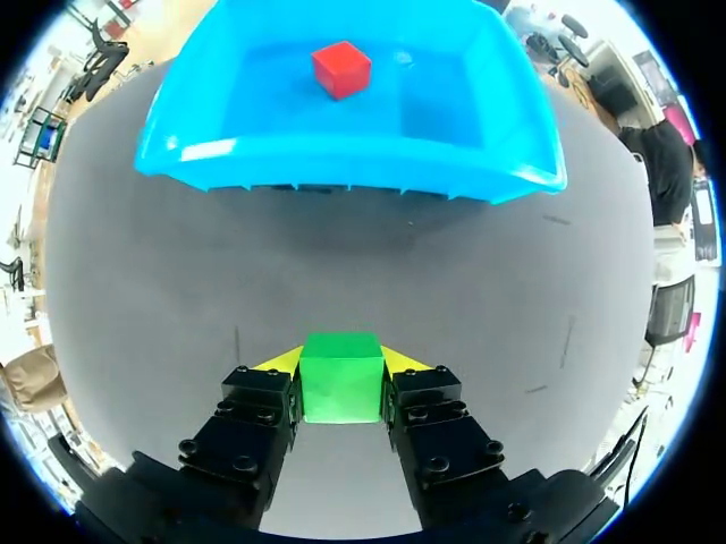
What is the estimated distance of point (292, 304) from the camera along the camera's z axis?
0.504ft

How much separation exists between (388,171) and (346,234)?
5.2 cm

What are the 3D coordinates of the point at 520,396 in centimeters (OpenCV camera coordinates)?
(15.8, 12.3, 15.6)

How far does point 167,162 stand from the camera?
0.082 meters

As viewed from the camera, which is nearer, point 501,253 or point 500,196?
point 500,196

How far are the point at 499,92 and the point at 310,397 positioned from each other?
218 millimetres

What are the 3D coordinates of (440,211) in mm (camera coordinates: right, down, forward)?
(62, -36, 153)

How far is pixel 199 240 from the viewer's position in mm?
152

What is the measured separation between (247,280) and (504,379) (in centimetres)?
21.8

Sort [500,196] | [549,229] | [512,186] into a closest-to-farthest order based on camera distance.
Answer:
[512,186], [500,196], [549,229]

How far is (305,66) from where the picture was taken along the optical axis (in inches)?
5.70

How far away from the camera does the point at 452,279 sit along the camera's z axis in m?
0.154

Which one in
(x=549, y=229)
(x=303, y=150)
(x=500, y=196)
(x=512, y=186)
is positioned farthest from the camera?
(x=549, y=229)

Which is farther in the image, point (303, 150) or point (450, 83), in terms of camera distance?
point (450, 83)

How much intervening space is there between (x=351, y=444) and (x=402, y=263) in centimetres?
15.2

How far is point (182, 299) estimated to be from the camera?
15.3cm

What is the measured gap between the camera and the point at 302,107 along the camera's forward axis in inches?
5.83

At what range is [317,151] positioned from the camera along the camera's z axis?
0.082 meters

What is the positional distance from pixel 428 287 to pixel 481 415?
0.133 meters

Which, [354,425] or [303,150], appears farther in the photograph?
[354,425]

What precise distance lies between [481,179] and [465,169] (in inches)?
1.22

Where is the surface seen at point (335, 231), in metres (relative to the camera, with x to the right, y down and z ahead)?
(-0.009, -0.021, 0.152)

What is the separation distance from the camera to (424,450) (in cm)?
4.8
